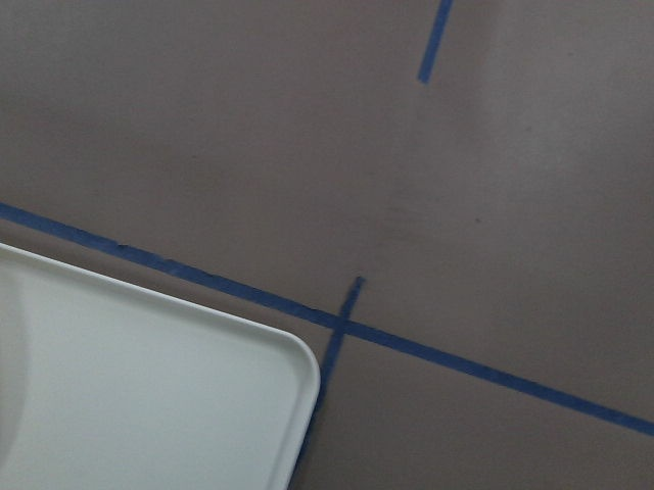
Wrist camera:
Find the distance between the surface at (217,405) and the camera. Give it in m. The surface at (217,405) sits about 0.316 m away.
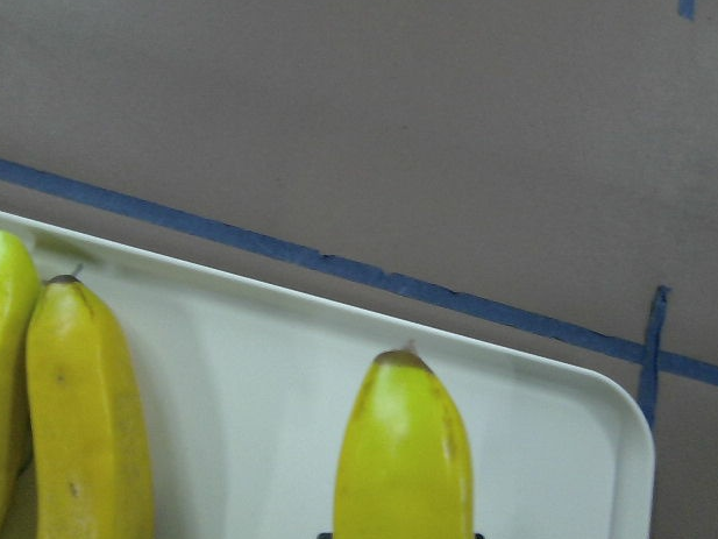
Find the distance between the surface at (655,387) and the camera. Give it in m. The surface at (655,387) sits about 0.256 m away.
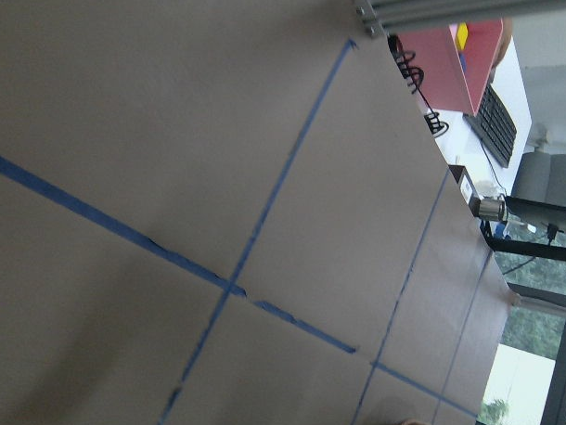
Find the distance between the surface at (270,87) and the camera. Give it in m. The surface at (270,87) sits about 0.447 m away.
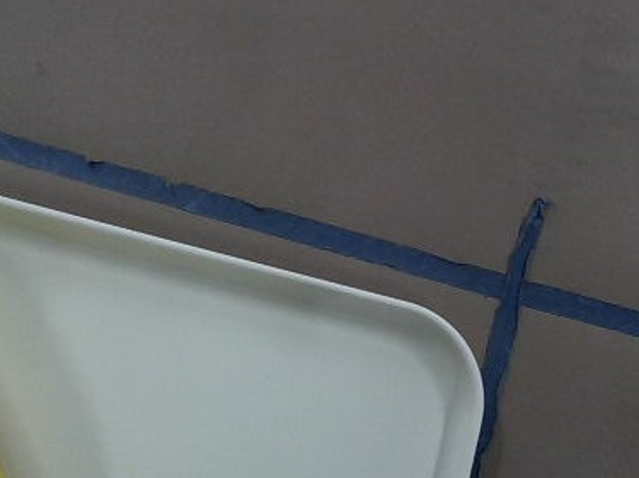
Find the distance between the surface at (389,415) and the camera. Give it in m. The surface at (389,415) sits about 0.283 m away.
